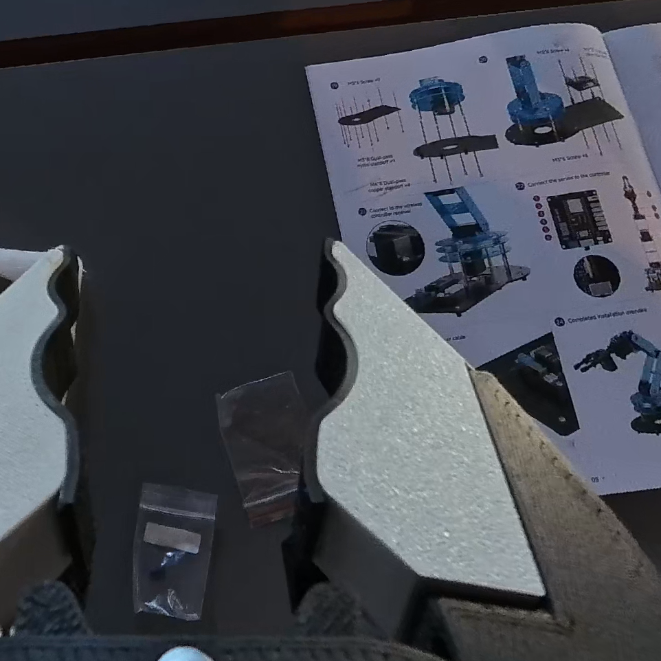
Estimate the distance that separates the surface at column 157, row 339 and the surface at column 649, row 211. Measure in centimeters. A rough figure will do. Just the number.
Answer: 31
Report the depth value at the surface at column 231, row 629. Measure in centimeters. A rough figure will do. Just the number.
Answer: 29
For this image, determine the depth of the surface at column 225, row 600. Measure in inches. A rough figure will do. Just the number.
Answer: 11
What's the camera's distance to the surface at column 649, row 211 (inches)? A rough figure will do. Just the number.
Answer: 15
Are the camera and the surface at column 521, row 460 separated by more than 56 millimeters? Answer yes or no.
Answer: Yes
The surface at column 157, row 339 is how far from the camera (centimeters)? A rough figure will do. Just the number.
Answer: 30
